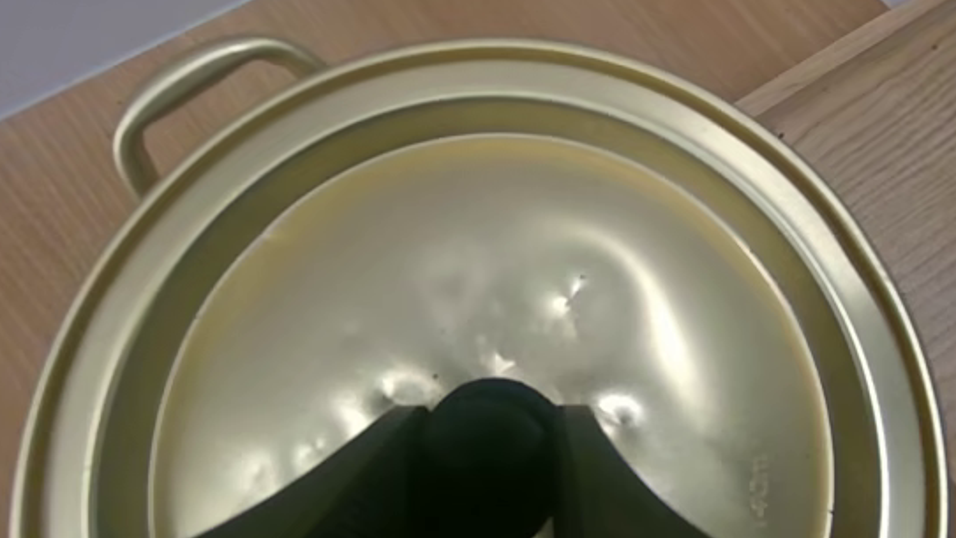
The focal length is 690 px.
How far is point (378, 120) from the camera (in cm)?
15.3
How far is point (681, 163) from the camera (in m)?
0.155
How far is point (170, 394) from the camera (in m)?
0.143
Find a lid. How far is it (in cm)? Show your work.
Position in the image: (761, 343)
Edges: (77, 299), (929, 382)
Apparent size = √((929 − 77)² + (382 − 299)²) = 856 px
True size ≈ 18.1 cm
Distance = focal length × true size / apparent size = 690 × 18.1 / 856 = 14.6 cm
